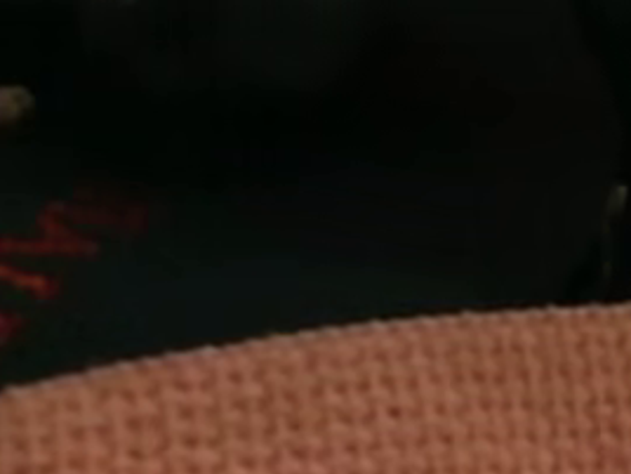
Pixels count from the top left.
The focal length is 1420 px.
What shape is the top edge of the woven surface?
It is a gentle curve that rises from left to right.
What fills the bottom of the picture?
A pinkish-orange woven material
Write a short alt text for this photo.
A coarsely woven pinkish-orange surface in front of a very dark background with some red markings at the left.
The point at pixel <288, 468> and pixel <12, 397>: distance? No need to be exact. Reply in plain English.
About 2 cm.
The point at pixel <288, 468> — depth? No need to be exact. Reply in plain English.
The camera is 11 cm from the point at pixel <288, 468>.
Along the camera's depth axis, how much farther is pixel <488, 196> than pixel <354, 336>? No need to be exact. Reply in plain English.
My estimate is 5 cm.
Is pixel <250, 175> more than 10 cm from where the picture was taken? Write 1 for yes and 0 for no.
1
